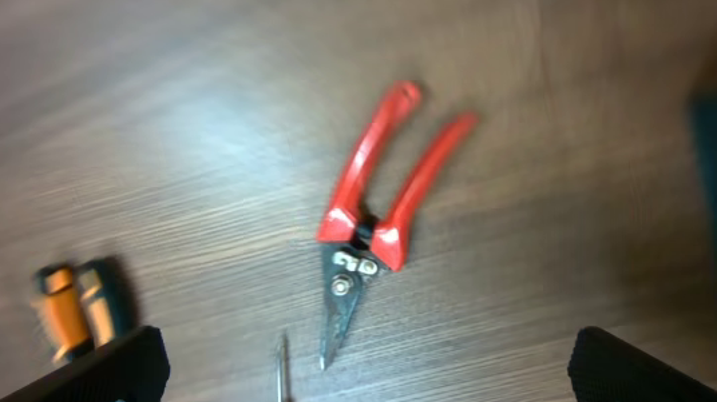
Determine whether the surface at (455, 152) is positioned at a distance of less than 13 centimeters from the camera. -> nope
Camera-to-surface at (212, 194) range? -> 26.6 centimeters
Work out how far the surface at (565, 190) is from the camera's viewpoint. -> 22.6 centimeters
I'd like the distance from the camera to the surface at (182, 355). -> 28.9 centimeters
Which is the more faraway one, the surface at (597, 179) or the surface at (28, 346)? -> the surface at (28, 346)
What's the camera depth reading for the surface at (12, 54)? -> 27.7 centimeters
